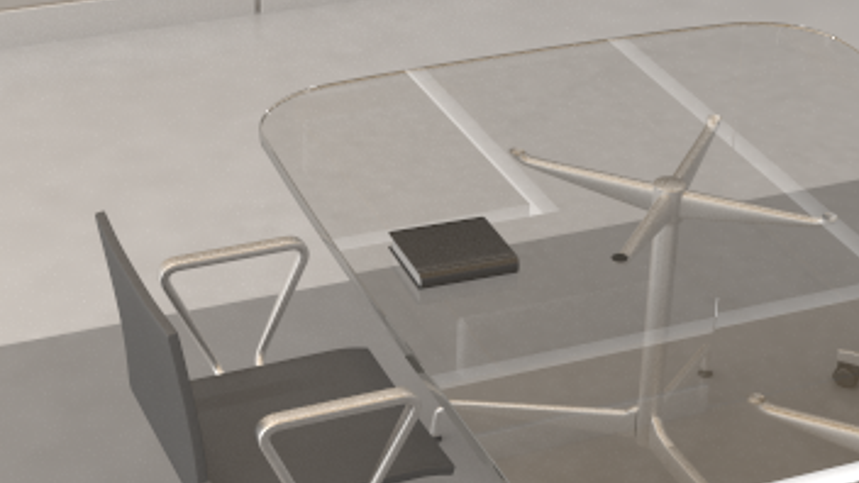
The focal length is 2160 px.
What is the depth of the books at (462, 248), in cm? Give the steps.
Edge pixels: (396, 262), (508, 244)
True size ≈ 19.6 cm
Size in the image = √((508 - 396)² + (262 - 244)²) = 113 px
Distance from the camera = focal length × true size / size in the image = 2160 × 19.6 / 113 = 374.7 cm
